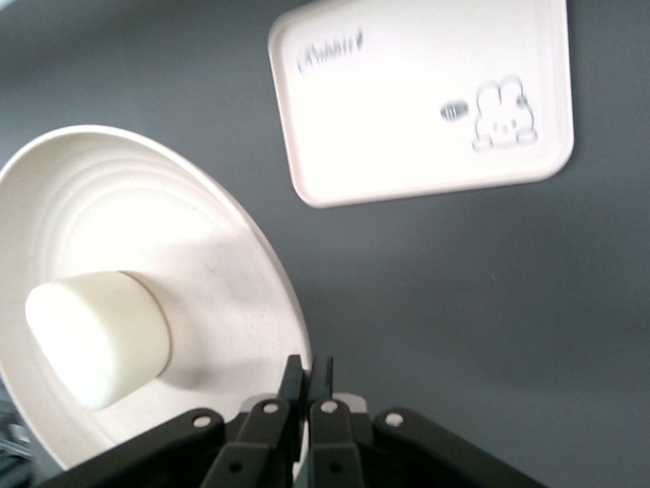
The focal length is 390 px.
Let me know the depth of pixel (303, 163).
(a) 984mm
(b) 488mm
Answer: (b) 488mm
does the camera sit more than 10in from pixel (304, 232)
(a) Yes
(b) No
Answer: (a) Yes
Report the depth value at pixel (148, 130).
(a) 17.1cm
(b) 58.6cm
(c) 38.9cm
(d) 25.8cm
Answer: (b) 58.6cm
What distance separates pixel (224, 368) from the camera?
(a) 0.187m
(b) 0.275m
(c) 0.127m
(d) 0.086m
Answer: (a) 0.187m
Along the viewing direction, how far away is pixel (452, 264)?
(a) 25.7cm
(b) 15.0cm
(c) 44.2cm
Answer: (c) 44.2cm
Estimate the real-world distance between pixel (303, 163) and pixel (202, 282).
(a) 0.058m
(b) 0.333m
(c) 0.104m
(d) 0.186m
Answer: (b) 0.333m
